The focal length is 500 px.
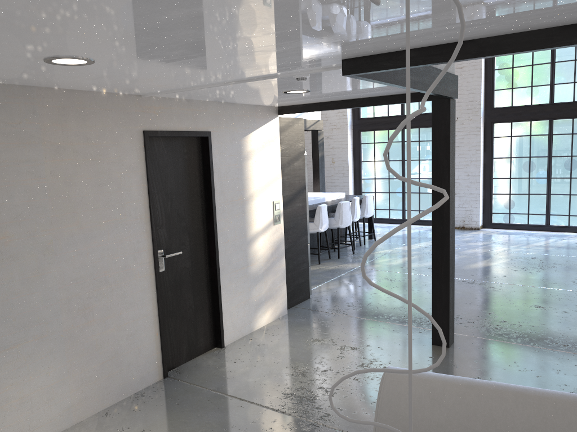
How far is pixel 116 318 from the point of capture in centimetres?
371

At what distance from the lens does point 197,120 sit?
432 cm

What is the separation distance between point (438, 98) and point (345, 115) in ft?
24.9

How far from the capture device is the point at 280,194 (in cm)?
540

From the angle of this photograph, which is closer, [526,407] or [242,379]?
[526,407]

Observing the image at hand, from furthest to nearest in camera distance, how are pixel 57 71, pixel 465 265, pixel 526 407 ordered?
1. pixel 465 265
2. pixel 57 71
3. pixel 526 407

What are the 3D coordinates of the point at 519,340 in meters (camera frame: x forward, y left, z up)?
(4.60, -2.13, -1.07)

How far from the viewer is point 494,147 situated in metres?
10.4

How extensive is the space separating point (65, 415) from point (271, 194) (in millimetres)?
2805

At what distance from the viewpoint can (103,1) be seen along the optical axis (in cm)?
150

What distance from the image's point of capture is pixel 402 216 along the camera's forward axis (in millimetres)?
11705

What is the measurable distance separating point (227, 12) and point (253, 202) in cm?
339

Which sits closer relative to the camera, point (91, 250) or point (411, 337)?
point (411, 337)

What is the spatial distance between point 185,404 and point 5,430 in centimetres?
115

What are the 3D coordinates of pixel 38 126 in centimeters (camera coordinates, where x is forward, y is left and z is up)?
(315, 158, 61)

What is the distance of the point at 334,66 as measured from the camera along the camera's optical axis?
9.34 feet

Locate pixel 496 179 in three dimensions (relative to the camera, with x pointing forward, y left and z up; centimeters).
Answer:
(1046, -436, 92)

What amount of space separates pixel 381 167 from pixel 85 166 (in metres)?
9.19

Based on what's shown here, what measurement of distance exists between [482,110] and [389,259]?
4.21 meters

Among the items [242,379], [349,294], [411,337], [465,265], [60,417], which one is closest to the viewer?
[411,337]

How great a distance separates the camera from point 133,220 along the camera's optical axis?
380 centimetres

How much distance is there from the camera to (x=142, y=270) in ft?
12.8

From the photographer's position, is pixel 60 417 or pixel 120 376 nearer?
pixel 60 417
